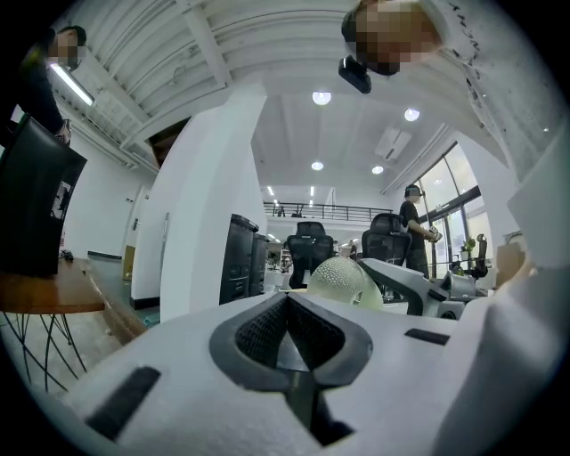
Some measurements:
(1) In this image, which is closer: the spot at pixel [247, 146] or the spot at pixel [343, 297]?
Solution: the spot at pixel [343, 297]
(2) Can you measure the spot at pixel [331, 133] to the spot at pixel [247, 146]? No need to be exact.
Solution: 4.9 m
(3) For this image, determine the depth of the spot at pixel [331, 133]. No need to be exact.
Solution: 4.3 m
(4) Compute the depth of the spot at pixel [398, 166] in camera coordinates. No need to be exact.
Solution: 4.7 m
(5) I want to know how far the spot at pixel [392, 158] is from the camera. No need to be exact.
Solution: 4.4 m
